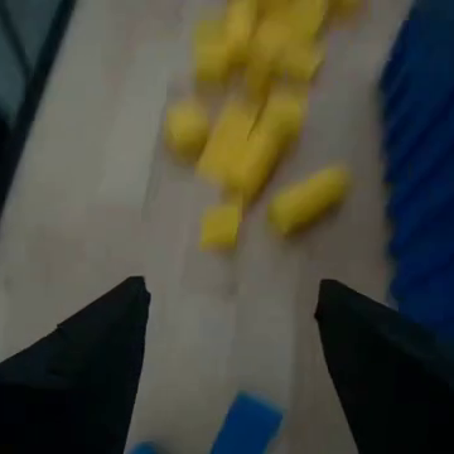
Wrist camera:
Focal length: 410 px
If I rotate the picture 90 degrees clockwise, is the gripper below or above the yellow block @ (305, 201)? Above
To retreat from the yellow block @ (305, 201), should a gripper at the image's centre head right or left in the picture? Left
